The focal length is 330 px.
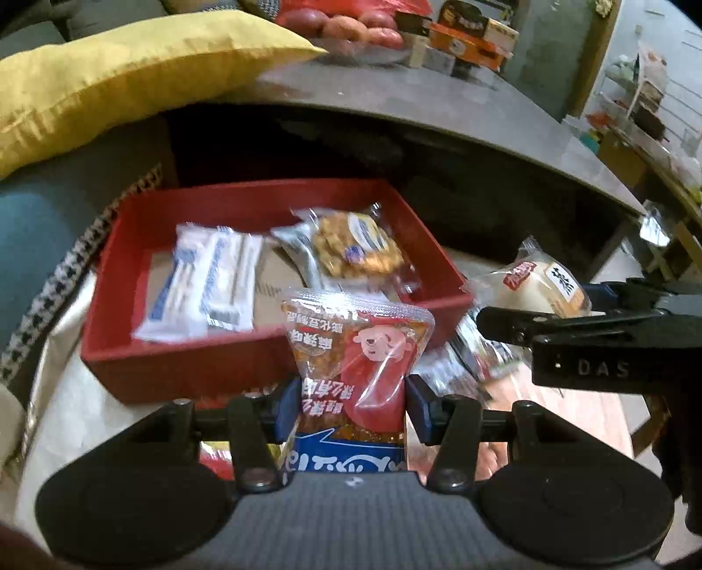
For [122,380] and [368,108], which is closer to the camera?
[122,380]

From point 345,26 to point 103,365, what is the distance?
56.1 centimetres

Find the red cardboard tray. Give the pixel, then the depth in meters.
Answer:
[184, 364], 0.182 meters

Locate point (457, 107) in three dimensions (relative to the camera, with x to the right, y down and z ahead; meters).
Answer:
(0.134, -0.253, 0.348)

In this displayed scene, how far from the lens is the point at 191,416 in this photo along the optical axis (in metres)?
0.083

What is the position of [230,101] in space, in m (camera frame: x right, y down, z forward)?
(-0.124, -0.206, 0.267)

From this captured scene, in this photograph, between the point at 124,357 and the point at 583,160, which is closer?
the point at 124,357

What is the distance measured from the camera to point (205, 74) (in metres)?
0.208

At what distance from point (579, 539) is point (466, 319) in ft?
0.898

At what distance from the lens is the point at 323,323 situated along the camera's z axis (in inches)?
5.94

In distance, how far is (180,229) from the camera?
28.9 centimetres

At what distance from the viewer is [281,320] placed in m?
0.277

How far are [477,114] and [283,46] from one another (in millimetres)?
253

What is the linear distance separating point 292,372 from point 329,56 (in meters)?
0.506

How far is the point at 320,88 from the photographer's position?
31.0 centimetres

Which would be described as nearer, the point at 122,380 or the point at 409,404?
the point at 409,404

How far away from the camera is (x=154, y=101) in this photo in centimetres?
20.3

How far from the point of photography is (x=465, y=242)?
1.290ft

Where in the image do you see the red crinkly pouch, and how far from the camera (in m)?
(359, 350), 0.144 m
